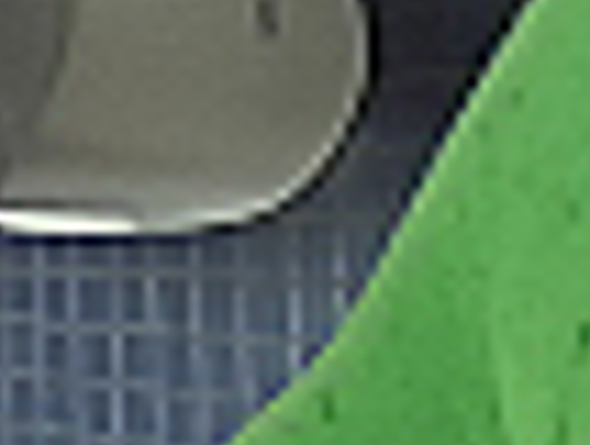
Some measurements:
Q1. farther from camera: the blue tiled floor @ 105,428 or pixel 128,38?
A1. blue tiled floor @ 105,428

